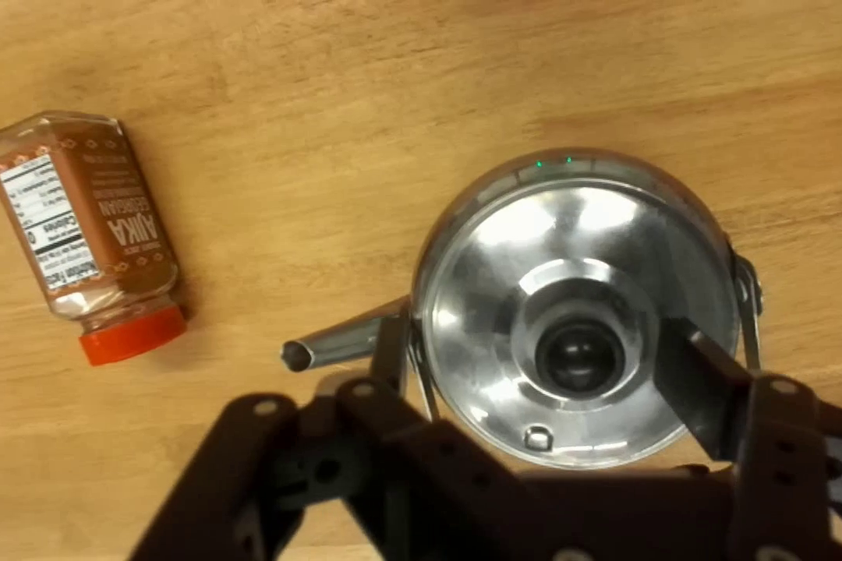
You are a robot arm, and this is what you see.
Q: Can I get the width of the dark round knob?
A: Around 2.3 cm across.
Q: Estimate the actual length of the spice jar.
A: About 10.6 cm.
